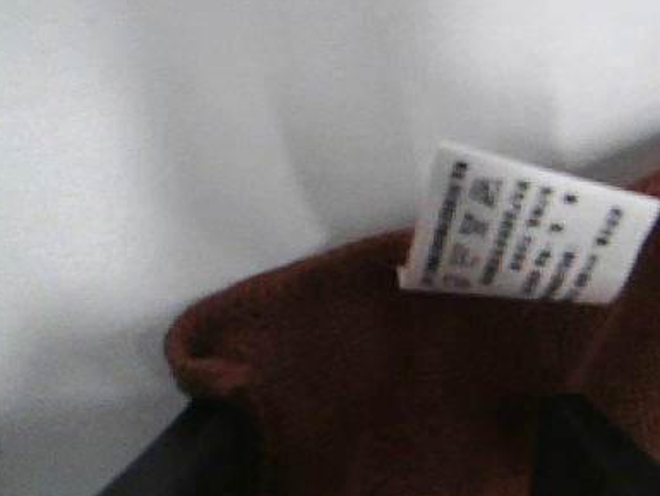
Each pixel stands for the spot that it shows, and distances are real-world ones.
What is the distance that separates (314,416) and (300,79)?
47 millimetres

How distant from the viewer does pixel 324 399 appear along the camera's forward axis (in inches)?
4.73

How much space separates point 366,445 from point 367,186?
37 millimetres

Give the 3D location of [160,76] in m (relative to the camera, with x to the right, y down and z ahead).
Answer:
(-0.023, -0.023, 0.115)

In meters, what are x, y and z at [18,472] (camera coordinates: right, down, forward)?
(-0.042, 0.031, 0.120)

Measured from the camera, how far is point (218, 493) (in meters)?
0.11

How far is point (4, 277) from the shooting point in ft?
0.38

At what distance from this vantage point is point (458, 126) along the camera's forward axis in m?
0.12

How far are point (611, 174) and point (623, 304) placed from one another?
0.78 inches

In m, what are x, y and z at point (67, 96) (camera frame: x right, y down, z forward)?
(-0.034, -0.020, 0.114)

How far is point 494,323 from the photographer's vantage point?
0.12 metres

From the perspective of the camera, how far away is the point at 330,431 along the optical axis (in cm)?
12.1

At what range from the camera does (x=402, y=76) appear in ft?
0.39

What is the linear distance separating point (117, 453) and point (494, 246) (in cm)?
6.0

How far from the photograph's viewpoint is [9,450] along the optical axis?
0.12 m

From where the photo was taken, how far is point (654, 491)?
0.290 ft
